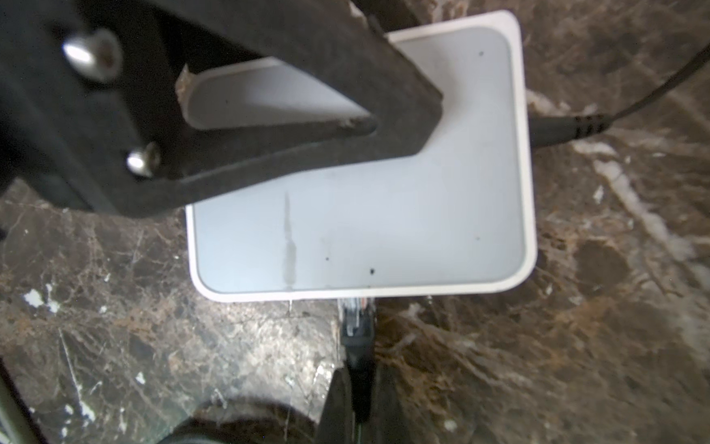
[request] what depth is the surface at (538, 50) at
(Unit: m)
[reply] 0.089 meters
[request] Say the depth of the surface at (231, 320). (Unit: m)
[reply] 0.111 meters
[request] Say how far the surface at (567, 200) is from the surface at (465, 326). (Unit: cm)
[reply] 5.1 centimeters
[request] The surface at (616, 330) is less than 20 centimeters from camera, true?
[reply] yep
